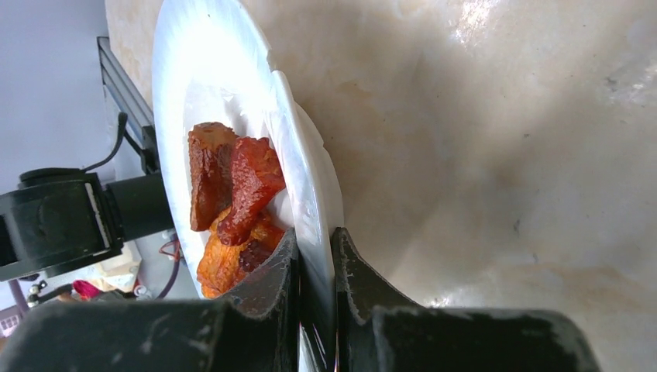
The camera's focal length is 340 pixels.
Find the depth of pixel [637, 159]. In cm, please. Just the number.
9

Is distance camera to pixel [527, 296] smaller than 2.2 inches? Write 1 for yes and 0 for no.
0

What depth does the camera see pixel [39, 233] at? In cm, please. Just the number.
26

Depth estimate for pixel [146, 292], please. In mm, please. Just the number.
676

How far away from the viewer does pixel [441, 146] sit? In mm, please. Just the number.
126

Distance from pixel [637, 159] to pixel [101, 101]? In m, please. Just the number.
0.67

